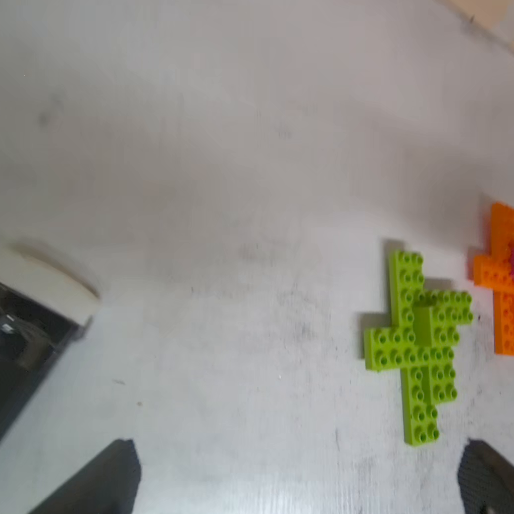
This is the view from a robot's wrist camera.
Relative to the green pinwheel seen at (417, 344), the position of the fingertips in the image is lower.
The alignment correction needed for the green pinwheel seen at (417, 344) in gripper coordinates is 10.2 cm right and 9.4 cm down.
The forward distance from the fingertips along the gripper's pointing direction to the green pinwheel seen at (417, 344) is 16.5 cm.
